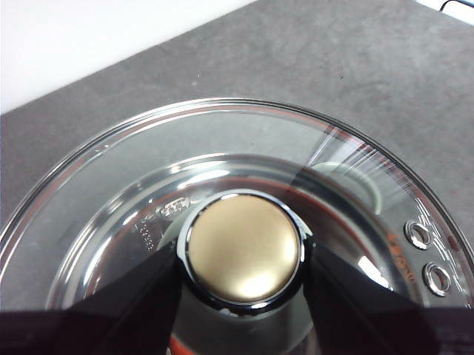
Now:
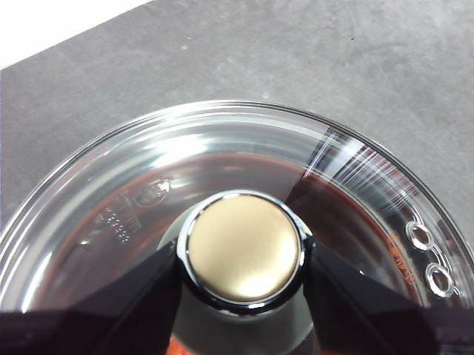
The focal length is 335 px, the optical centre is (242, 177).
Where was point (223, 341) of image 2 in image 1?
moved
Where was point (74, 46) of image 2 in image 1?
[97, 80]
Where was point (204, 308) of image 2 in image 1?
moved
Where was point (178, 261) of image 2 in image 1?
on the gripper
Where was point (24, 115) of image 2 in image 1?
[54, 141]
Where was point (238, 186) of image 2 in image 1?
hidden
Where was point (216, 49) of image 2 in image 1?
[222, 85]
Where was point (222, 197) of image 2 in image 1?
moved
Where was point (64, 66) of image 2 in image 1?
[88, 98]
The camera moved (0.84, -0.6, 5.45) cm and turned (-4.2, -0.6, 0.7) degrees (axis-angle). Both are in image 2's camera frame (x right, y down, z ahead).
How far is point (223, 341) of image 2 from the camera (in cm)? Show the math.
Match in image 1: it moved, so can't triangulate
Depth by eye: about 11.1 cm
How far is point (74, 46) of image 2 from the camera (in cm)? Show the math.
Match in image 1: (97, 80)
Lens distortion: small
Without the rotation = (97, 80) rotated by (4.2, 0.6, -0.7) degrees = (96, 55)
Parallax in x = 96 - 74 = 22 px
Pixels from centre = 96 - 242 = -146 px
Depth = (focal length * move right - pixels from centre * move ahead) / parallax = (335 * 0.84 - (-146) * 5.45) / 22 = (281.4 - (-795.7)) / 22 = 1077.1 / 22 = 49.0 cm
